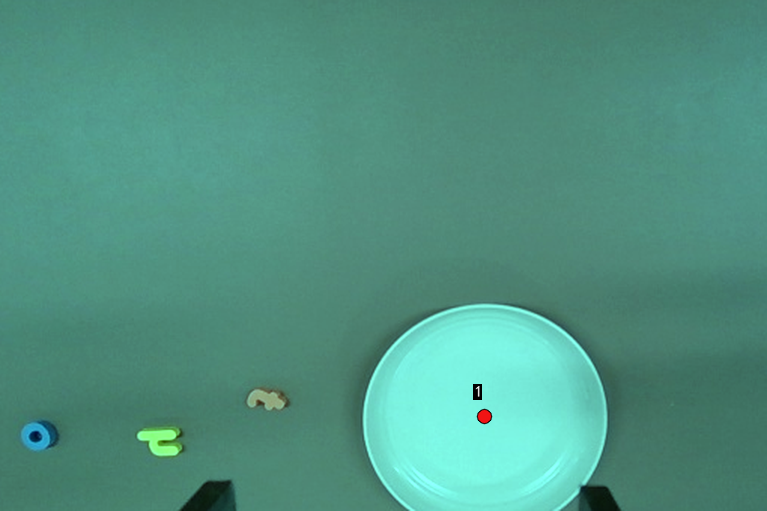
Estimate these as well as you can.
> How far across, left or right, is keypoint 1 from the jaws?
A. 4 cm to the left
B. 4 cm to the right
B
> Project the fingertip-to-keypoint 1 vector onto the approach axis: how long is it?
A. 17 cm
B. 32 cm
B
